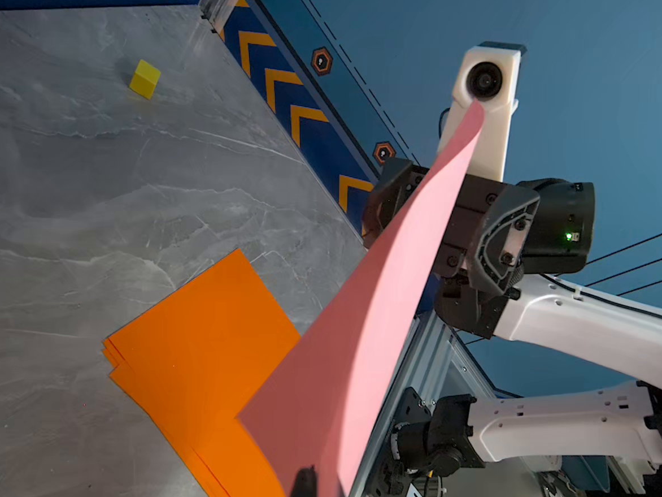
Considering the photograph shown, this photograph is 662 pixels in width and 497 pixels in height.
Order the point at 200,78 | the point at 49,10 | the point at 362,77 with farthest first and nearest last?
1. the point at 362,77
2. the point at 200,78
3. the point at 49,10

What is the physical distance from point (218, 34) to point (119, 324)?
610mm

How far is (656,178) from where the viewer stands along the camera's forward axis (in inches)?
22.49

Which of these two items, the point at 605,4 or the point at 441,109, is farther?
the point at 441,109

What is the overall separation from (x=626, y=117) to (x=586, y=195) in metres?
0.349

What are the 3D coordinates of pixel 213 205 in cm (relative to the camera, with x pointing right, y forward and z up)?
(-17.3, 55.4, 5.7)

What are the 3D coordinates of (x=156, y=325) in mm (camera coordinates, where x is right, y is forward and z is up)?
(-202, 426, -84)

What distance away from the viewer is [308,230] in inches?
26.39

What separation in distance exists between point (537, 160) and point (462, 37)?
218 mm

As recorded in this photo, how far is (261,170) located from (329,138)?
0.647 feet

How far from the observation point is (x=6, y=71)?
43.5cm

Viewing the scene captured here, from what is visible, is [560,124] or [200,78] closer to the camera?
[560,124]

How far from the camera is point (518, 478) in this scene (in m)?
0.805

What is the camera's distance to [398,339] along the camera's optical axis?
0.426 feet

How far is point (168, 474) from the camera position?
1.219 feet

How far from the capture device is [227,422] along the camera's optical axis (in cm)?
43.4

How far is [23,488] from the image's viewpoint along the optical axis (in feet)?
0.975

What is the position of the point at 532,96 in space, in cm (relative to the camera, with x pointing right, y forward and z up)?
(30.5, 60.1, 21.3)

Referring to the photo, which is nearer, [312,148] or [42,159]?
[42,159]

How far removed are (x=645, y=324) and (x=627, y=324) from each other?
0.048ft

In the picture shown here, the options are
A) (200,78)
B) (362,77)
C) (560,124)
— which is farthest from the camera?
(362,77)

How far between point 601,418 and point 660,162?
14.68 inches

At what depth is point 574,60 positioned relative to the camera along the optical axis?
0.561m
